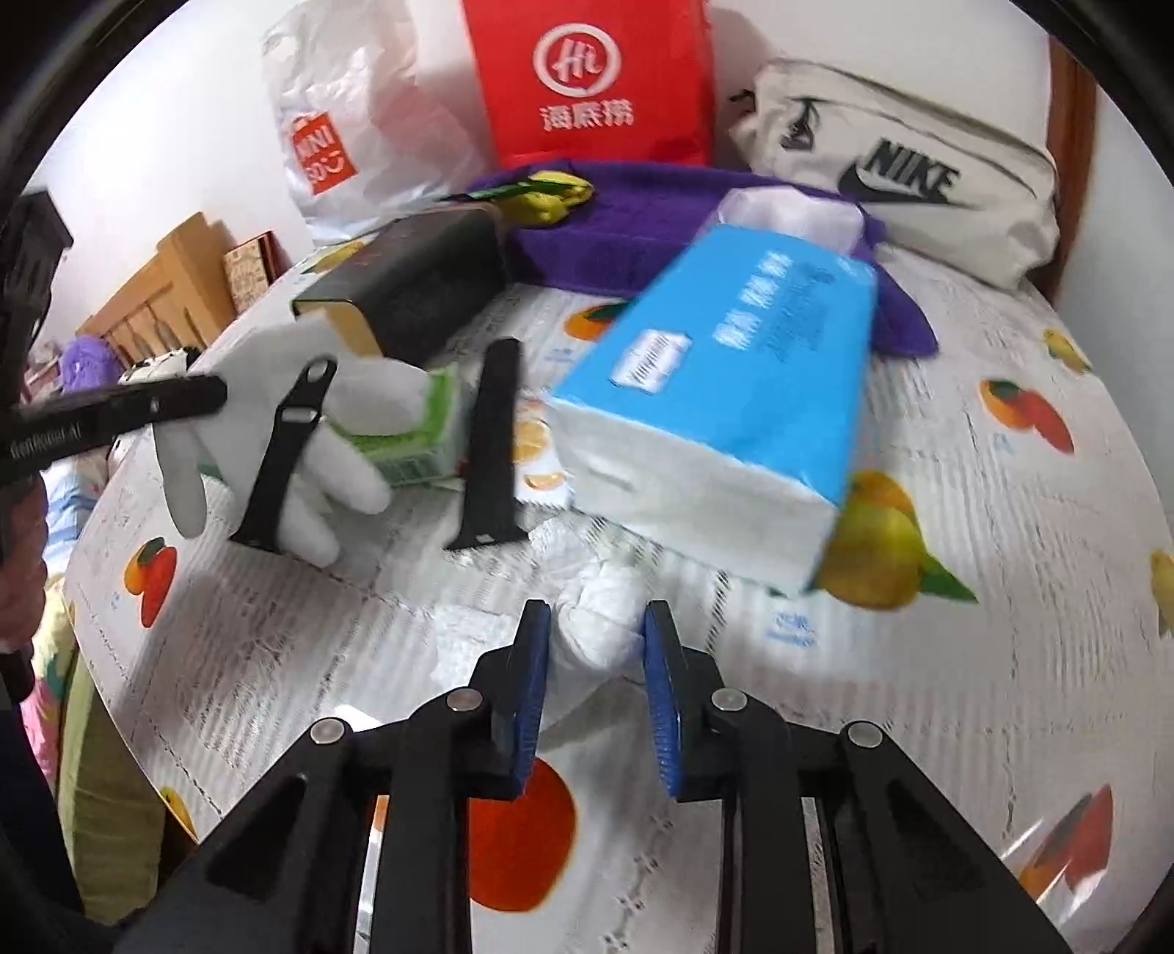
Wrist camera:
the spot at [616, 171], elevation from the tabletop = 2.8 cm
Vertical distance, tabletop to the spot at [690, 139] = 6.2 cm
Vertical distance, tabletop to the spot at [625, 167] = 3.2 cm
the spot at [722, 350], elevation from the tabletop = 5.8 cm
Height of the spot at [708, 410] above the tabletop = 5.6 cm
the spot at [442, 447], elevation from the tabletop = 1.7 cm
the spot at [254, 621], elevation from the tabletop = 0.0 cm
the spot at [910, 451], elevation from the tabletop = 0.0 cm
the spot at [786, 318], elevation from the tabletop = 5.9 cm
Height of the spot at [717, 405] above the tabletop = 5.6 cm
